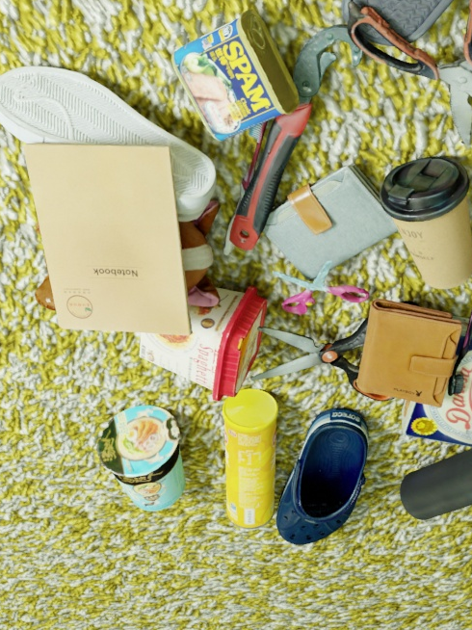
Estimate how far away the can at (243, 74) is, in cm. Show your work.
Edges: (212, 30), (259, 124)
Actual span parallel to the image plane ≈ 10.1 cm
Apparent span = √((259 − 212)² + (124 − 30)²) = 105 px
Focal length ≈ 880 px
Depth = focal length × actual span ÷ apparent span = 880 × 10.1 ÷ 105 = 84.6 cm
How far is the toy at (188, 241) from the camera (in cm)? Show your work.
Edges: (35, 297), (217, 290)
Actual span parallel to the image plane ≈ 19.9 cm
Apparent span = √((217 − 35)² + (297 − 290)²) = 182 px
Depth = focal length × actual span ÷ apparent span = 880 × 19.9 ÷ 182 = 96.2 cm
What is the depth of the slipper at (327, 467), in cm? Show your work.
Edges: (355, 410), (300, 544)
Actual span parallel to the image plane ≈ 19.7 cm
Apparent span = √((355 − 300)² + (544 − 410)²) = 145 px
Depth = focal length × actual span ÷ apparent span = 880 × 19.7 ÷ 145 = 119.6 cm
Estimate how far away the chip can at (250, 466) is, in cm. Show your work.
Edges: (250, 388), (250, 527)
Actual span parallel to the image plane ≈ 18.8 cm
Apparent span = 527 − 388 = 139 px
Depth = focal length × actual span ÷ apparent span = 880 × 18.8 ÷ 139 = 119.0 cm
